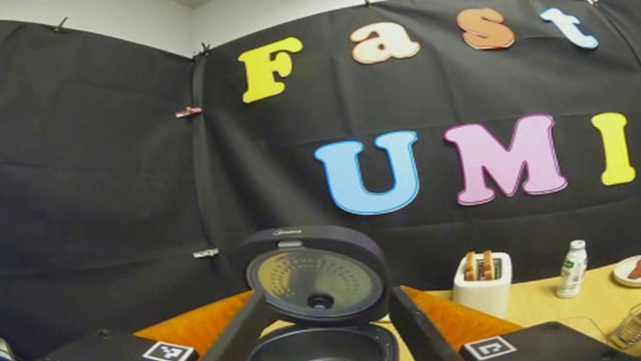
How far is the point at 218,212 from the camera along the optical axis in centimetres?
116.6

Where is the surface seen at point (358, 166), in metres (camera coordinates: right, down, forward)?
(0.126, -0.052, 0.947)

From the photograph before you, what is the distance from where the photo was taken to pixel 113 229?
80.2 centimetres

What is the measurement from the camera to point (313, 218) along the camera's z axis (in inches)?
39.57

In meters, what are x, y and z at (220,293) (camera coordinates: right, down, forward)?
(-0.432, 0.556, 1.116)

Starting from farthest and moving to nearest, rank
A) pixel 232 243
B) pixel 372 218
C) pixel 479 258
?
1. pixel 232 243
2. pixel 372 218
3. pixel 479 258

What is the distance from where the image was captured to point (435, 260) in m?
0.846

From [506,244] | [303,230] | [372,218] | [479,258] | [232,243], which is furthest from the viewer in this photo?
[232,243]

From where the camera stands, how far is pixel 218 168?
117.3cm

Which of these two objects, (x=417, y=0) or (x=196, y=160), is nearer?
(x=417, y=0)

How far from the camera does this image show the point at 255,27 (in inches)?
48.64

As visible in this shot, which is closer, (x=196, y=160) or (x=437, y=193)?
(x=437, y=193)

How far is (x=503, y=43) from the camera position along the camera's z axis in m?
0.727

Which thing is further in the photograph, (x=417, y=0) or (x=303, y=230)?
(x=417, y=0)

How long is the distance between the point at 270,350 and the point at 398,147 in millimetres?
739

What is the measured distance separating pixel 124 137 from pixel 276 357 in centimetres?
97.1

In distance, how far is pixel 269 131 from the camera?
109.3cm

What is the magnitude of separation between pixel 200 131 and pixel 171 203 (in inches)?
15.49

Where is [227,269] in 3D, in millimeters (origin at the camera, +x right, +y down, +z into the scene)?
(-400, 435, 1143)

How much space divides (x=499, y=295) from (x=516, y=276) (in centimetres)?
33.4

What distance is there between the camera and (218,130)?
3.815ft

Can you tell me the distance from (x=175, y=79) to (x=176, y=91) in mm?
71

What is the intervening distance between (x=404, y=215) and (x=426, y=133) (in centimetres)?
30.4
